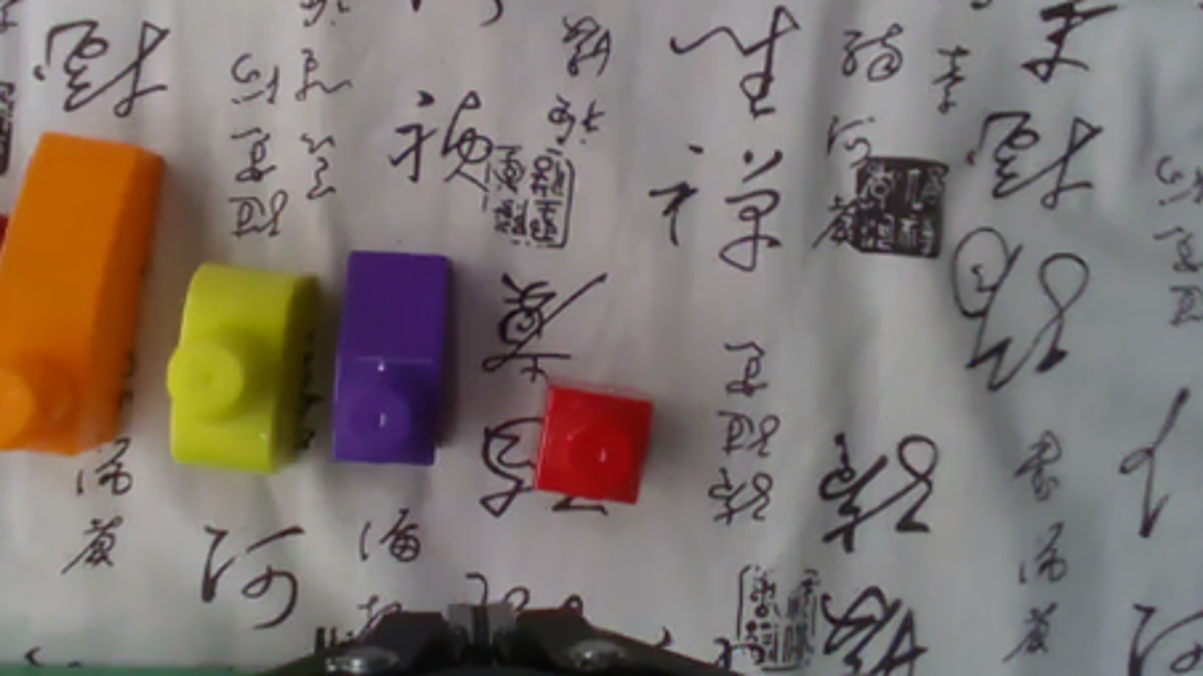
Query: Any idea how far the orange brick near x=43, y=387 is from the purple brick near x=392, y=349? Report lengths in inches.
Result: ~3.8 inches
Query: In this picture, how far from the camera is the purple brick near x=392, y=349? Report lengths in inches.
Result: Maybe 13.8 inches.
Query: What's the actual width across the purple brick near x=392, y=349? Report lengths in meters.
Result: 0.031 meters wide.
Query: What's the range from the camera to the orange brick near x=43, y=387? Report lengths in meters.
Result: The depth is 0.336 meters.
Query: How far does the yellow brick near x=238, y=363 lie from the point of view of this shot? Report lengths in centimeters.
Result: Its depth is about 33.3 centimeters.
